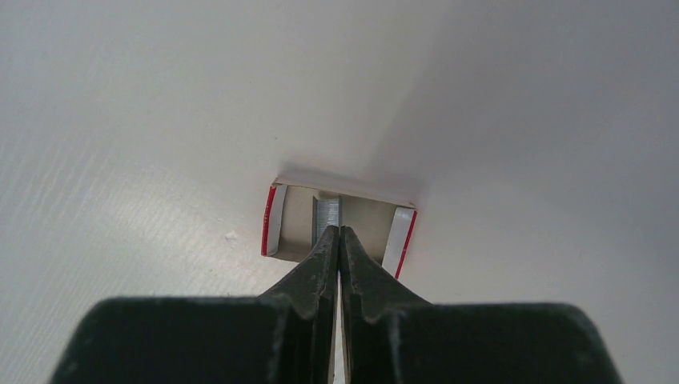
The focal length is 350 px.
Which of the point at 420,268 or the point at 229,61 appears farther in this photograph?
the point at 420,268

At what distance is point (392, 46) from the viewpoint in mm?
147

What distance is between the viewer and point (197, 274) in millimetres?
182

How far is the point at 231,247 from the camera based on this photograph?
0.579 ft

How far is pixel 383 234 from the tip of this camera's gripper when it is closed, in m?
0.031

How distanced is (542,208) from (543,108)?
0.048 meters

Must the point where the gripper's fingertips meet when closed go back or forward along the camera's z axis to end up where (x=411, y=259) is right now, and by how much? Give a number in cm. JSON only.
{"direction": "forward", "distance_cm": 2.7}

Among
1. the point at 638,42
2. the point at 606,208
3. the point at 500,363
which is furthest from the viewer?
the point at 606,208

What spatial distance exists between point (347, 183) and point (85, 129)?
0.416ft

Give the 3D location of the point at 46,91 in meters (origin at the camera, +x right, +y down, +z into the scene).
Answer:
(-0.136, -0.046, 0.156)

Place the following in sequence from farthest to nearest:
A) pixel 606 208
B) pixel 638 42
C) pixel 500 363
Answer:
pixel 606 208
pixel 638 42
pixel 500 363

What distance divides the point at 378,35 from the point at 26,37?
0.154 metres

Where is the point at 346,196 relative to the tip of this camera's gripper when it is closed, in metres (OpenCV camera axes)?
(0.004, -0.015, 0.014)

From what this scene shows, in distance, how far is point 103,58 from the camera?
0.152 metres

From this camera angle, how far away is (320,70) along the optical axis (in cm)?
15.1

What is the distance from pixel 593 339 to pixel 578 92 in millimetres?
154

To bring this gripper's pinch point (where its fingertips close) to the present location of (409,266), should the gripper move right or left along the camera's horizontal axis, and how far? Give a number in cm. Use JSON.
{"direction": "right", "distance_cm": 3.6}

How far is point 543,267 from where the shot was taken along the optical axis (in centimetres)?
17.6

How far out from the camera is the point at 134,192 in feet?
0.556

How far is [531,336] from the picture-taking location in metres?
0.032

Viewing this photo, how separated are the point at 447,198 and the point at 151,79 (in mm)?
148

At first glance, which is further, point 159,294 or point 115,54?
point 159,294

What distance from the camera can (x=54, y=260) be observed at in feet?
0.596

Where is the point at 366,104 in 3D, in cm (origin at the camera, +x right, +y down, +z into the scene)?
(1.1, -3.9, 15.4)

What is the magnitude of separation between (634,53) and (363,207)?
13.5cm

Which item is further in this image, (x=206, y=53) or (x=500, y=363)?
(x=206, y=53)

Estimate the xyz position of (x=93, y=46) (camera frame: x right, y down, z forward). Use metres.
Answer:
(-0.110, -0.064, 0.150)
